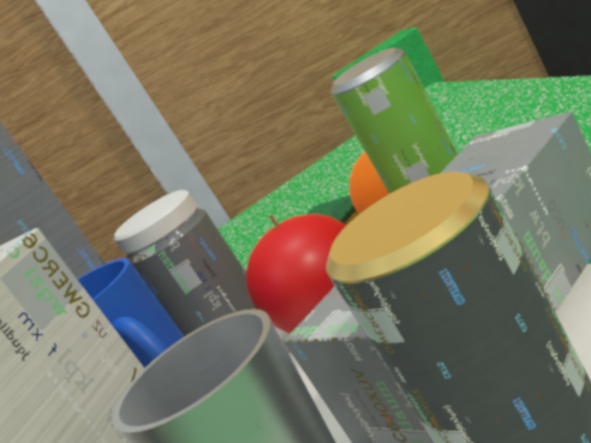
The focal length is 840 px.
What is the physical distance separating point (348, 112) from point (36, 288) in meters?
0.227

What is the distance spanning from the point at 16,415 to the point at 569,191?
0.292 m

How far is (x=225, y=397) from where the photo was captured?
292mm

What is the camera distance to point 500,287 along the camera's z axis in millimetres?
280

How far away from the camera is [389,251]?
0.909 feet

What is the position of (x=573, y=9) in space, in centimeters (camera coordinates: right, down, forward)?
(80.5, -61.7, 239.3)

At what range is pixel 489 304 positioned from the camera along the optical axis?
0.914ft

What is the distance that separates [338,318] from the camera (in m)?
0.385

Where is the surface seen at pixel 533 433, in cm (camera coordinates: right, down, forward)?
(8.5, 7.6, 29.2)

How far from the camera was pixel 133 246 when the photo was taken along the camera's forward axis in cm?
59.1

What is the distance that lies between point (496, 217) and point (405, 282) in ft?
0.134

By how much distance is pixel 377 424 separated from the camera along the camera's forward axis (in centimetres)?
38.9

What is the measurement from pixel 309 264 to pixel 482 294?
243 millimetres

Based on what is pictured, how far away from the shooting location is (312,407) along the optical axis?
325 millimetres

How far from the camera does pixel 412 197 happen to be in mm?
311

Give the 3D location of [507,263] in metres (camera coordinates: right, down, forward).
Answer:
(0.073, 0.014, 0.284)
